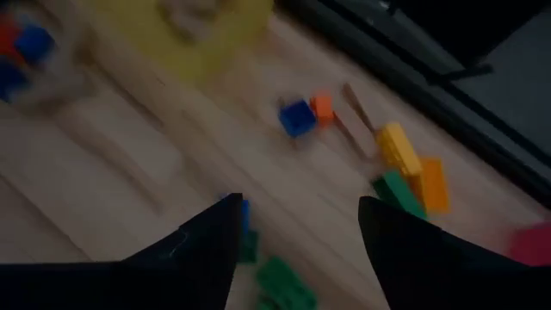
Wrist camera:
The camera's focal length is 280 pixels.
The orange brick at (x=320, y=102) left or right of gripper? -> right
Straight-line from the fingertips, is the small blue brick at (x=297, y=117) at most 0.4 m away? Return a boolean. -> true
